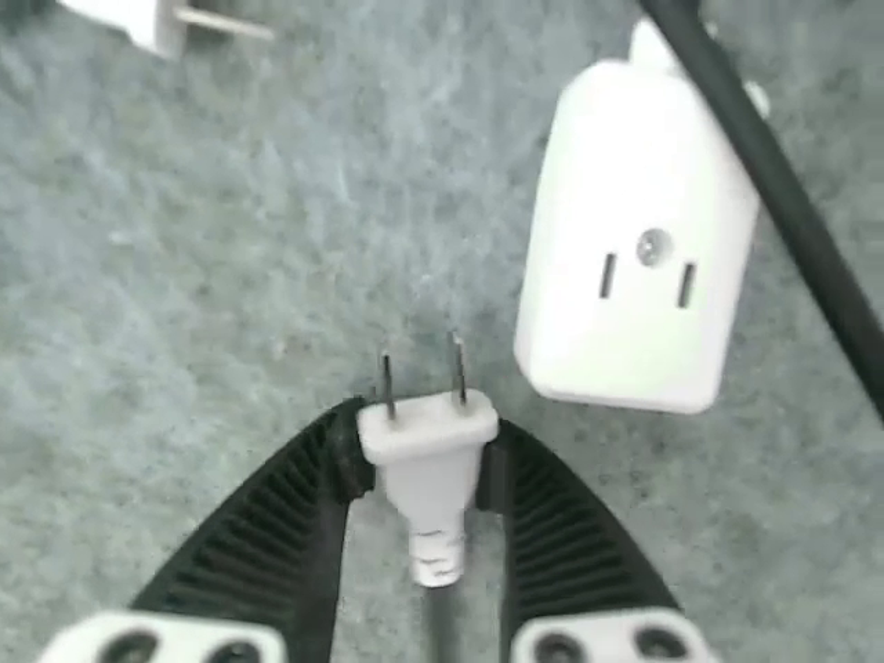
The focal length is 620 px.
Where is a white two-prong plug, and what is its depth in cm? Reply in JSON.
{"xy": [424, 441], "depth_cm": 10.3}
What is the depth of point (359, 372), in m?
0.118
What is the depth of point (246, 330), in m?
0.114
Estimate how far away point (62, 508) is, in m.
0.124
